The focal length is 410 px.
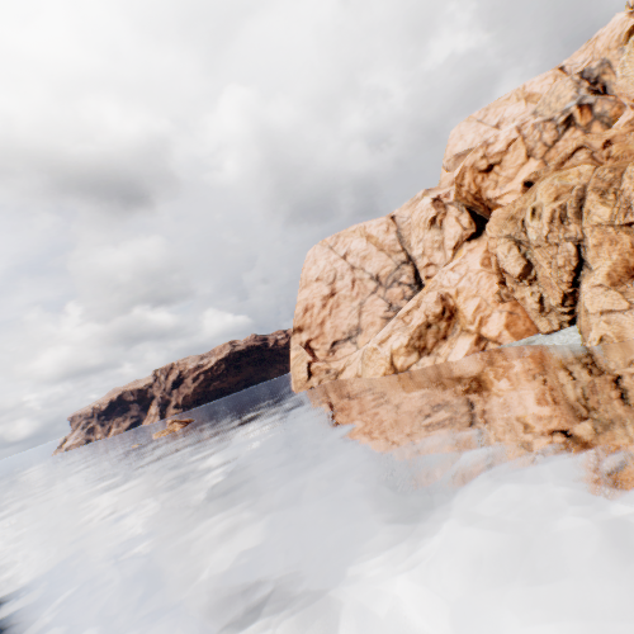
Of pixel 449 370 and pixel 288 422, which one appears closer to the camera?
pixel 449 370

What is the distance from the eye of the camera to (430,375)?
4288cm

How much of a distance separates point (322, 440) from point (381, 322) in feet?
145

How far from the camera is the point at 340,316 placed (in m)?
79.7

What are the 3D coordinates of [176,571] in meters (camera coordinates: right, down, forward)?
(-6.44, 11.69, 19.42)

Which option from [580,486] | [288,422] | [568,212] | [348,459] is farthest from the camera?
[288,422]

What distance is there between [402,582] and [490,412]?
14.8 m

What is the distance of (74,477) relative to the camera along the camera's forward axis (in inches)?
2593

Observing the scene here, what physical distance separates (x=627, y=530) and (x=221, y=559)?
1568cm

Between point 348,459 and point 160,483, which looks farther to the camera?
point 160,483

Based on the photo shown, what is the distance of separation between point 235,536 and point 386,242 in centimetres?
6496

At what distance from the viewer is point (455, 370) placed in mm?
40720

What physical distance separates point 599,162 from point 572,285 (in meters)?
16.3

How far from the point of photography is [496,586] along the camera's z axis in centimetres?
1125

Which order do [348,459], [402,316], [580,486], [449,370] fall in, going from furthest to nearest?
[402,316], [449,370], [348,459], [580,486]

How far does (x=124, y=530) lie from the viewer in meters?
28.5

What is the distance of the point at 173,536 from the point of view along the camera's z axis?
2394 centimetres

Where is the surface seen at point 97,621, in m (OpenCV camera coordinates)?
(-9.05, 12.53, 17.49)

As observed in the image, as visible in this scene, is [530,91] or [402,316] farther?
[530,91]

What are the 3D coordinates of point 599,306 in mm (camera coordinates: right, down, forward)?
(22301, -916, 31750)

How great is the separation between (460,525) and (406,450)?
9.31 metres

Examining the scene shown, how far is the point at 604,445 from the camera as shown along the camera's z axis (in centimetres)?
1630

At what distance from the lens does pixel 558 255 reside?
115ft
